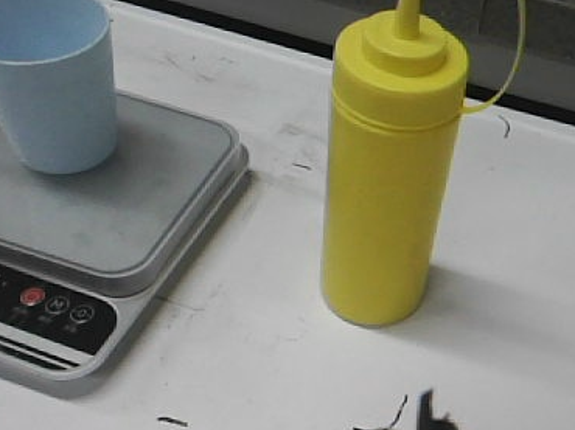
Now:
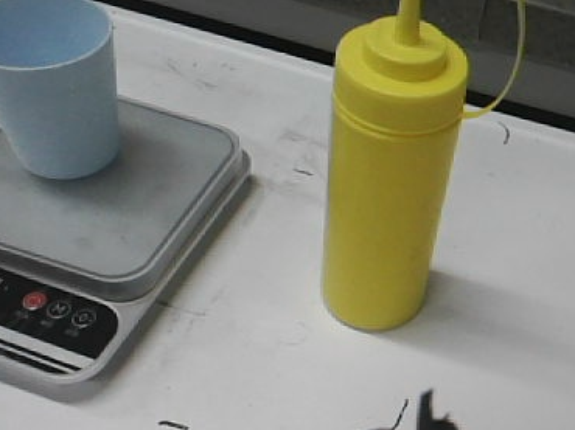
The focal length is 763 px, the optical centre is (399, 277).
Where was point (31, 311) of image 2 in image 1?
[30, 306]
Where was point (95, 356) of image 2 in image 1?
[94, 352]
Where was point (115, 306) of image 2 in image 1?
[114, 302]
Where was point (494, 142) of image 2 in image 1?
[495, 135]
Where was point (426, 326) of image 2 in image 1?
[426, 322]
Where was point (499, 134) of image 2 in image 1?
[500, 128]
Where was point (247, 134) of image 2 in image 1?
[246, 128]
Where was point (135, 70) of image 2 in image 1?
[134, 64]
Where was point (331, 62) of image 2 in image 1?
[330, 56]
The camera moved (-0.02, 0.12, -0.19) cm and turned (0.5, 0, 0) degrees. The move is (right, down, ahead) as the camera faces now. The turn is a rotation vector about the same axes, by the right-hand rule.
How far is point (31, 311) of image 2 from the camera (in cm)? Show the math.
Match in image 1: (30, 306)
Lens distortion: small
Corrected for the turn = (30, 306) rotated by (-0.5, 0, 0) degrees = (30, 313)
Shift in y = 313 - 311 = 2 px, too small to triangulate
Estimated depth ~ 40.6 cm
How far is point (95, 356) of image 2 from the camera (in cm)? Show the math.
Match in image 1: (94, 352)
Lens distortion: small
Corrected for the turn = (94, 352) rotated by (-0.5, 0, 0) degrees = (94, 359)
Shift in y = 359 - 356 = 3 px, too small to triangulate
Estimated depth ~ 39.3 cm
